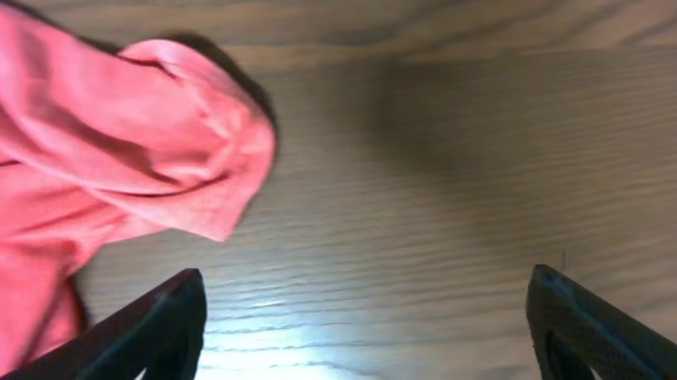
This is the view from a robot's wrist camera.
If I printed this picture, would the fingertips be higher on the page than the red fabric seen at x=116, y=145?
No.
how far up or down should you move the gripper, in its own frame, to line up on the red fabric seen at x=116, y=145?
You'd move 25mm down.
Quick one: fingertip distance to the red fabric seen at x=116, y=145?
Something like 203mm.
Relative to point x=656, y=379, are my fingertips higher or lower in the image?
The fingertips are higher in the image.
